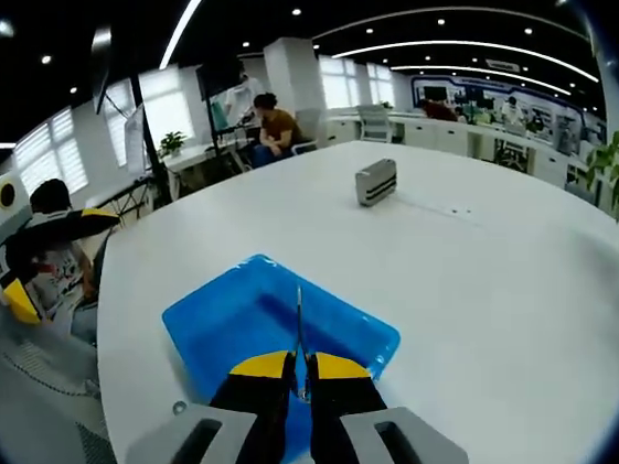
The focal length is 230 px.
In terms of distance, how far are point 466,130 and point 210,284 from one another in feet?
8.127

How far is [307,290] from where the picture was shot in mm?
190

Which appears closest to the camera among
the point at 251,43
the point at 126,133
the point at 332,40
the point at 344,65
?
the point at 126,133

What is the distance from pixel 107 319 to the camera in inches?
8.91

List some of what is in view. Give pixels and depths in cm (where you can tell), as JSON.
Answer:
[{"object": "tweezers", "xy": [298, 323]}, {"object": "blue container", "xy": [220, 311], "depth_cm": 21.4}]

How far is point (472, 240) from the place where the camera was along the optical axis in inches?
11.53

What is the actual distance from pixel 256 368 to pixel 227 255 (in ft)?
0.925

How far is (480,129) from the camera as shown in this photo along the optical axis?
6.021 ft

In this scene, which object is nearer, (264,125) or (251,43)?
(264,125)

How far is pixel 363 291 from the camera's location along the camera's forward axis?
246 mm

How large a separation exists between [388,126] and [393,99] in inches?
172.22

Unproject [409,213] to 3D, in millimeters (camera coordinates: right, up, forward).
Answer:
(178, 34, 387)

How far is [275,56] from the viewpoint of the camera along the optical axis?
3005 millimetres

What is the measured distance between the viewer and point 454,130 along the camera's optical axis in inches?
72.95

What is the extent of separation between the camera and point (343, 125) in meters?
2.895

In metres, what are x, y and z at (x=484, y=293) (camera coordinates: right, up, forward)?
(0.202, -0.068, 0.205)

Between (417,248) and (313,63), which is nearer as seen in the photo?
(417,248)

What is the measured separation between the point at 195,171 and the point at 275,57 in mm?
2385
